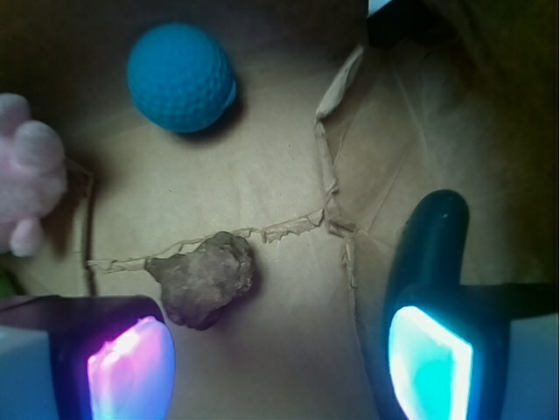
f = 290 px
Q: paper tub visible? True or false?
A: False
Q: Checking: how far is the spot at pixel (x=175, y=299) from my camera right now? Answer in a sentence.
A: Measured from the camera, the spot at pixel (x=175, y=299) is 92 mm away.
Q: depth from camera for the spot at pixel (x=32, y=177)
Answer in a sentence.
A: Along the camera's viewing axis, the spot at pixel (x=32, y=177) is 101 mm out.
